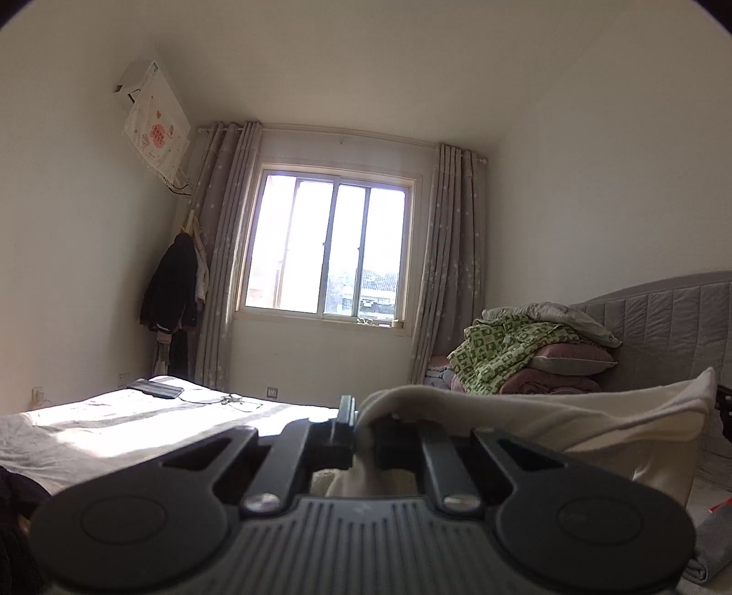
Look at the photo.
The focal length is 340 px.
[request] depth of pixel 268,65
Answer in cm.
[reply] 190.1cm
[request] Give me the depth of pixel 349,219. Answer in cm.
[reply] 296.1cm
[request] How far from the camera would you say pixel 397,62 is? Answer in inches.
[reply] 72.7in
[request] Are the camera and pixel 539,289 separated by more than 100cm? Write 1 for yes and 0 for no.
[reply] 1
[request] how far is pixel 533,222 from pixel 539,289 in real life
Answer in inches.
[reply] 19.5in
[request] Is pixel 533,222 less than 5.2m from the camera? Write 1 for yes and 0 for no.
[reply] 1
